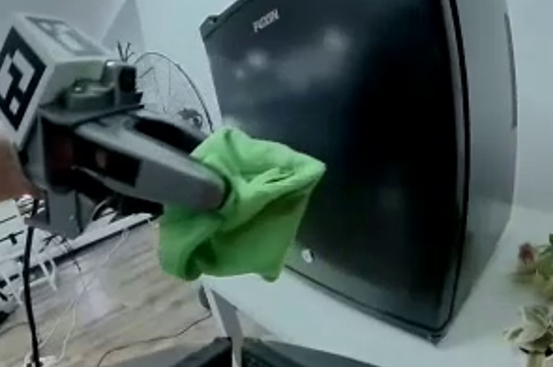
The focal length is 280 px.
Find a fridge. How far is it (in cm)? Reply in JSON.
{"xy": [387, 90], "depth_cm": 24.3}
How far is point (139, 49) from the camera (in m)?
2.052
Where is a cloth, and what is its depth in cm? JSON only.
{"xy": [246, 212], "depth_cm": 16.9}
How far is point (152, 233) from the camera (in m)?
2.948
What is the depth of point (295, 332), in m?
0.396
